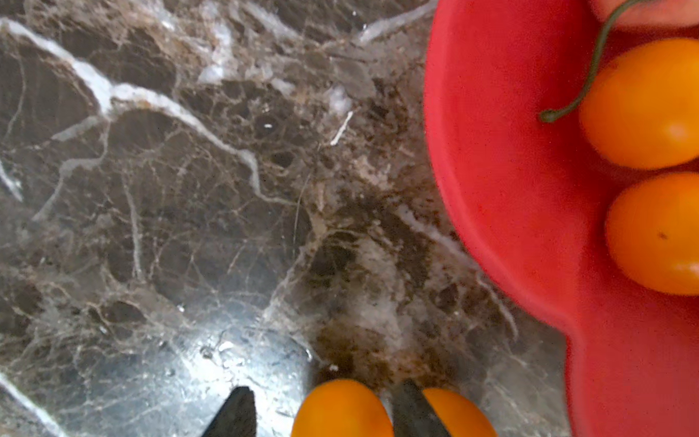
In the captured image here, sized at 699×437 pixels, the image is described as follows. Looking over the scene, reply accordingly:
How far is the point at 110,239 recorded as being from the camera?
0.388 feet

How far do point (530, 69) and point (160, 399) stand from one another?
16.0 cm

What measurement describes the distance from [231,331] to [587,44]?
149 millimetres

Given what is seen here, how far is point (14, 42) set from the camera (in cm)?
10.8

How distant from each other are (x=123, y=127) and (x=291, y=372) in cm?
10.1

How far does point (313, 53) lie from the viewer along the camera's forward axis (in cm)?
11.5

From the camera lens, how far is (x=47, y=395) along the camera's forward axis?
4.87 inches

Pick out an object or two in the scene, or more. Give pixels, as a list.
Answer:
- red flower-shaped fruit bowl (499,124)

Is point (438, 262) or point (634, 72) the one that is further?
point (438, 262)

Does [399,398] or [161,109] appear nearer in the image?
[399,398]

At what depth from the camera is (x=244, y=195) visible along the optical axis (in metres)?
0.119

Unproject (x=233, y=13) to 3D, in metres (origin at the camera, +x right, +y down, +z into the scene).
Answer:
(-0.039, -0.064, 0.112)

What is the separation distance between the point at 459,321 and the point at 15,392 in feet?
0.547

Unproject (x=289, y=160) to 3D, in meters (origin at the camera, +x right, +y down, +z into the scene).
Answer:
(-0.021, -0.019, 0.119)

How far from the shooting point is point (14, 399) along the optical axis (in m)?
0.123

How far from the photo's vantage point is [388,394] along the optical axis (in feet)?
0.430

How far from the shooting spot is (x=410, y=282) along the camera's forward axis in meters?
0.126
